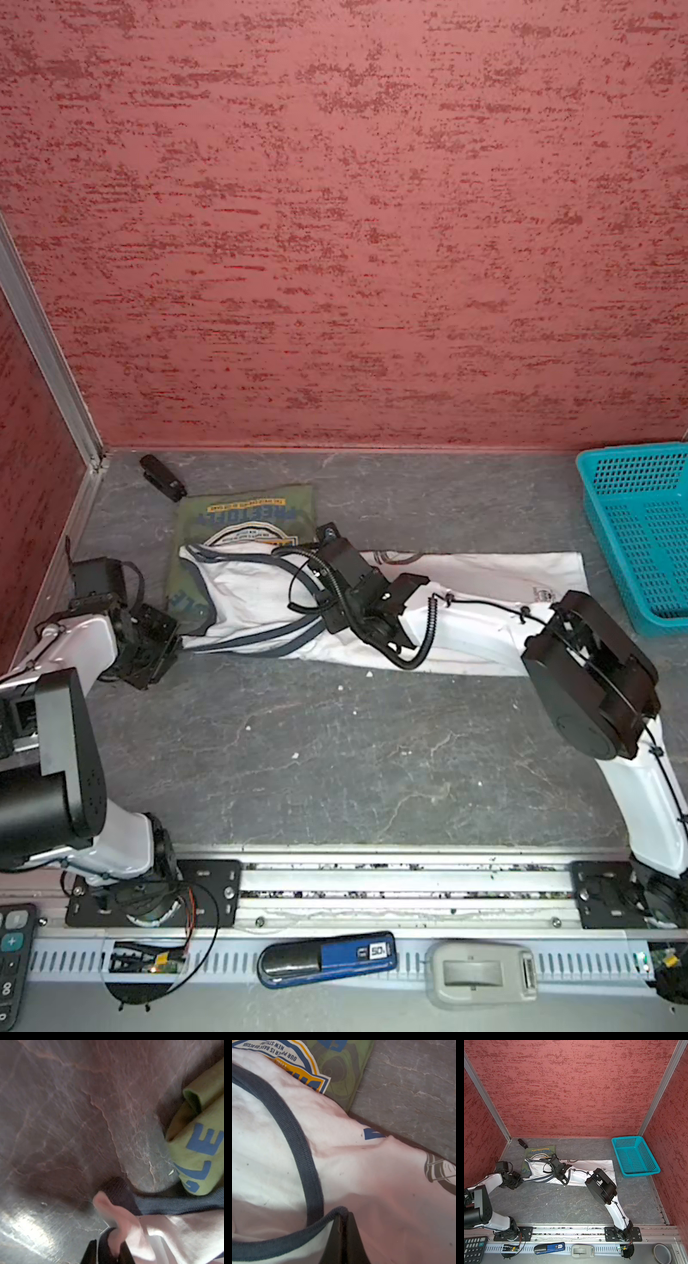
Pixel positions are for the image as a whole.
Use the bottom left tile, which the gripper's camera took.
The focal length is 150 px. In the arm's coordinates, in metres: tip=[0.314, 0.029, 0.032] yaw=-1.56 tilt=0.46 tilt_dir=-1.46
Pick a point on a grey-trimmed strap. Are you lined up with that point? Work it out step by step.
Grey-trimmed strap: at (160, 1209)
Spot straight below the gripper: (92, 1222)
Error right in the image ≈ 0.061 m
Error up in the image ≈ -0.004 m
Image right, in the arm's axes = (cos(yaw), sin(yaw)) = (cos(-1.56), sin(-1.56)) = (0.011, -1.000)
Image up, in the arm's axes = (-sin(yaw), cos(yaw)) = (1.000, 0.011)
Move = error right · image right + error up · image up = 0.061 · (0.011, -1.000) + (-0.004) · (1.000, 0.011) = (-0.003, -0.061) m
New position = tip + move = (0.314, 0.029) + (-0.003, -0.061) = (0.311, -0.032) m
Length of the move = √((-0.003)² + (-0.061)²) = 0.061 m
Lined up (within 0.02 m)? 0.061 ≥ 0.02, so no
